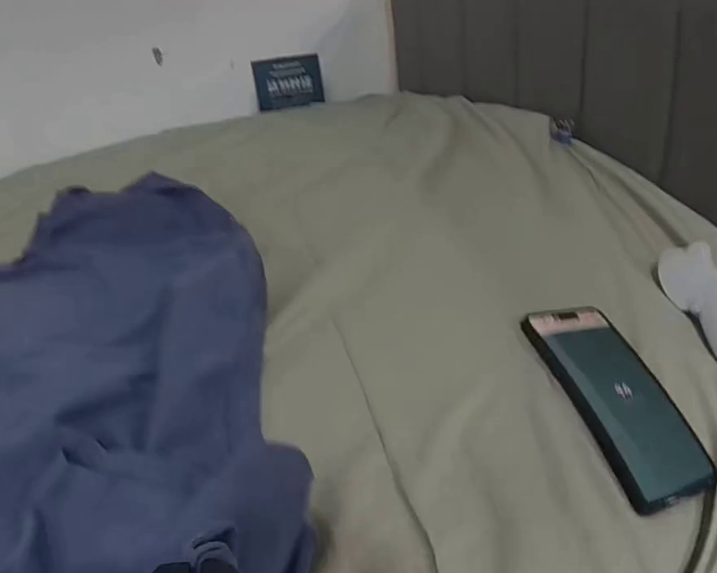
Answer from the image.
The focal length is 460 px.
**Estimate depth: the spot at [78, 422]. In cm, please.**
22.1

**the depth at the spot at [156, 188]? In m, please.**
0.452

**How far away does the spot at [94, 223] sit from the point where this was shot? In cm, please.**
40.8

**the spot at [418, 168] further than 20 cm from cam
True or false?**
True

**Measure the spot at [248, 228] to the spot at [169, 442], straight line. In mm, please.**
278

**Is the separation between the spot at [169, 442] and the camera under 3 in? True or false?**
False

